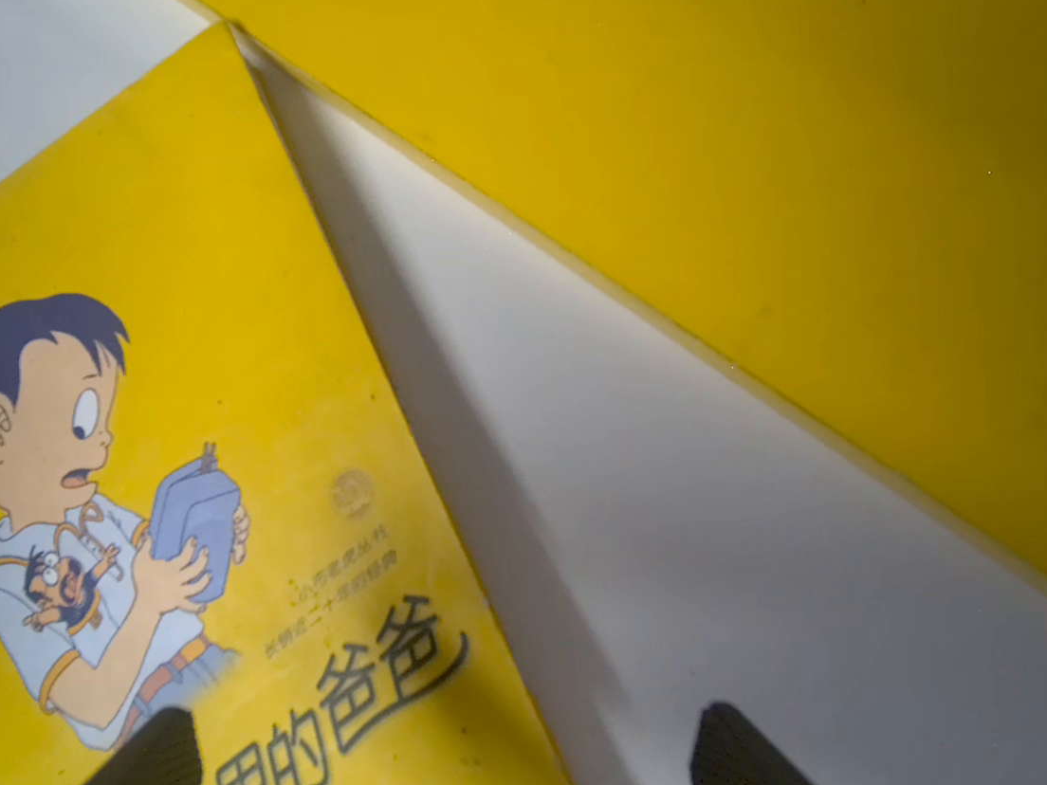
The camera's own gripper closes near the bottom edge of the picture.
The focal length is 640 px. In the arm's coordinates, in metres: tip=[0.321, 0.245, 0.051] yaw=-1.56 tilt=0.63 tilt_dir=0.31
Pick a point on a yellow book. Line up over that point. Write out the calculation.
Yellow book: pixel (149, 507)
Spot straight below the gripper: (471, 682)
Error right in the picture ≈ -0.075 m
Error up in the picture ≈ 0.030 m
Picture right, in the arm's axes = (cos(yaw), sin(yaw)) = (cos(-1.56), sin(-1.56)) = (0.011, -1.000)
Picture up, in the arm's axes = (-sin(yaw), cos(yaw)) = (1.000, 0.011)
Move = error right × picture right + error up × picture up = -0.075 × (0.011, -1.000) + 0.030 × (1.000, 0.011) = (0.029, 0.075) m
Target = tip + move = (0.321, 0.245) + (0.029, 0.075) = (0.350, 0.320) m
Distance to move = √(0.029² + 0.075²) = 0.080 m
Lined up already (within 0.02 m)? 0.080 ≥ 0.02, so no
